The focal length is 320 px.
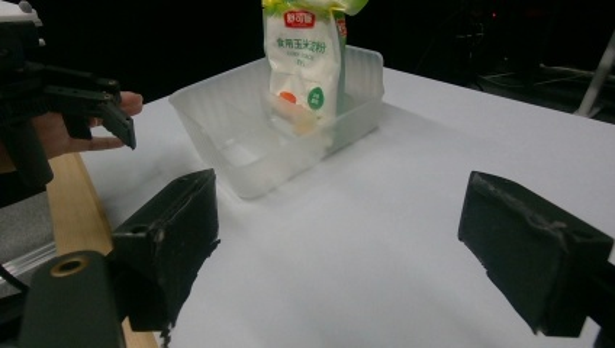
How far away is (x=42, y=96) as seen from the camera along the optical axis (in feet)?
0.803

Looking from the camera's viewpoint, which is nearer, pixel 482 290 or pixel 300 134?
pixel 482 290

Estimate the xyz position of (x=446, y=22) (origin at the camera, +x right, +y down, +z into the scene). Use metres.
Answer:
(0.658, -0.718, 1.472)

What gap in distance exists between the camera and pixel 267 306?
24.2cm

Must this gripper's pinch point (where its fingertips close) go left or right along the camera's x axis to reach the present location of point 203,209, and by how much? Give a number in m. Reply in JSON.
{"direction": "left", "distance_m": 0.037}

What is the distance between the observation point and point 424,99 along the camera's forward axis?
0.466 m

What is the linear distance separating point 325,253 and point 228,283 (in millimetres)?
86

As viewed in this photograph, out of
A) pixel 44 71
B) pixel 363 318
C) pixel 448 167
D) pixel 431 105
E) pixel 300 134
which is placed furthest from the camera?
pixel 431 105

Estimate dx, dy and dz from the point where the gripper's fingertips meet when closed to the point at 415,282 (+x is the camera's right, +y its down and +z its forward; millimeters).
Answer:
(75, 75, 130)

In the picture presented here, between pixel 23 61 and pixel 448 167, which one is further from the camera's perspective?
pixel 448 167

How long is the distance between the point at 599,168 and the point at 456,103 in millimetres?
182

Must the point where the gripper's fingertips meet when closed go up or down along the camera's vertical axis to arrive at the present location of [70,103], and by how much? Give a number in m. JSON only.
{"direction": "up", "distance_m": 0.065}

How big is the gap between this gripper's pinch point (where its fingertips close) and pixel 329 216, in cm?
19.9

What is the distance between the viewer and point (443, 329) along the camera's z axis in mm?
212

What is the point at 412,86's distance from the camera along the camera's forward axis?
506 millimetres

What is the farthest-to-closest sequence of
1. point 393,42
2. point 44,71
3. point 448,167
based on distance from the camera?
point 393,42
point 448,167
point 44,71

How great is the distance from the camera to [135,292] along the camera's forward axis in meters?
0.066

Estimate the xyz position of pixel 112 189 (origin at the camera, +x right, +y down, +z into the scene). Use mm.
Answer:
(-242, 18, 391)

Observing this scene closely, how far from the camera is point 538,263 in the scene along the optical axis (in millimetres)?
68

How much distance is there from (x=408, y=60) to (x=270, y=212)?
1.624 metres

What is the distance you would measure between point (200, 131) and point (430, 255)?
23.6 centimetres

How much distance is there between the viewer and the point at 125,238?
6.2cm

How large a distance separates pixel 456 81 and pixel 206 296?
1869 millimetres

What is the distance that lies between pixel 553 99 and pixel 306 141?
5.922 feet

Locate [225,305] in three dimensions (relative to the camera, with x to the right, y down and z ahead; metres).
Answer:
(-0.064, 0.103, 0.248)

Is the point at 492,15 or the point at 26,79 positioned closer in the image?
the point at 26,79

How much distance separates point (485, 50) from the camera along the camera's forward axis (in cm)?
181.3
